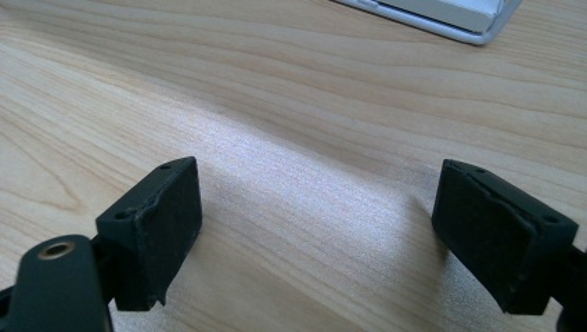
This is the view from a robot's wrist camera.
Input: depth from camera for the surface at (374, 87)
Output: Approximately 13.0 cm
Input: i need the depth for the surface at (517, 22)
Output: Approximately 15.0 cm
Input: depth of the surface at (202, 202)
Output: Approximately 10.6 cm
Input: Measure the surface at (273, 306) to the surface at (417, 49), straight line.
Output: Approximately 12.7 cm
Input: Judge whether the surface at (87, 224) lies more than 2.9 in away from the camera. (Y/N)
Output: Y
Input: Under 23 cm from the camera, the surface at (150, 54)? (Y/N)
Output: Y
